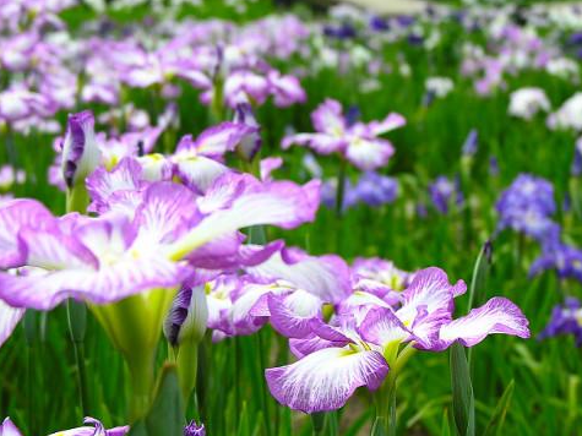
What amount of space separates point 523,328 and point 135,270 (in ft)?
1.41

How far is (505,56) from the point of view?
6671mm

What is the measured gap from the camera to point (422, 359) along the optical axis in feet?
9.04

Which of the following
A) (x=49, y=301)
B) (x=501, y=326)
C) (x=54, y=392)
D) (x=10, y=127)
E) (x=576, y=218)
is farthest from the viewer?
(x=576, y=218)

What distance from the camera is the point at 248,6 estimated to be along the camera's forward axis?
495 inches

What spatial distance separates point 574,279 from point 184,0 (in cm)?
933

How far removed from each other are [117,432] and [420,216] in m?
3.00

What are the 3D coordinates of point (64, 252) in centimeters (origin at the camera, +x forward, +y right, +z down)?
(72, -16, 2)

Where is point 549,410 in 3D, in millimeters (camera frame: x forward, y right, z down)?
(2245, 582, 434)

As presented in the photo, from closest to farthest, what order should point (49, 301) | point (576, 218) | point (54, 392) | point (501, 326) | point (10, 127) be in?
1. point (49, 301)
2. point (501, 326)
3. point (54, 392)
4. point (10, 127)
5. point (576, 218)

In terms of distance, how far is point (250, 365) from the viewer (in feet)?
7.17

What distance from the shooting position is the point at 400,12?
12061 millimetres

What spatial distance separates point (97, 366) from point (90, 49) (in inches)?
157

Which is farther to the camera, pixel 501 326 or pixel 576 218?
pixel 576 218

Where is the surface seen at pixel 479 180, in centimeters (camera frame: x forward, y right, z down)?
(474, 89, -18)

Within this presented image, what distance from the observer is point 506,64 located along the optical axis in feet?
21.4

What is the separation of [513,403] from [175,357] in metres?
1.35

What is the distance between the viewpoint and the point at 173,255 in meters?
0.74

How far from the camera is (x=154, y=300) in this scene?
2.47 feet

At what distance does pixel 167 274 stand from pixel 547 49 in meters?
6.71

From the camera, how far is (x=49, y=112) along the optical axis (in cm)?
294

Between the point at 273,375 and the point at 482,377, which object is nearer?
the point at 273,375
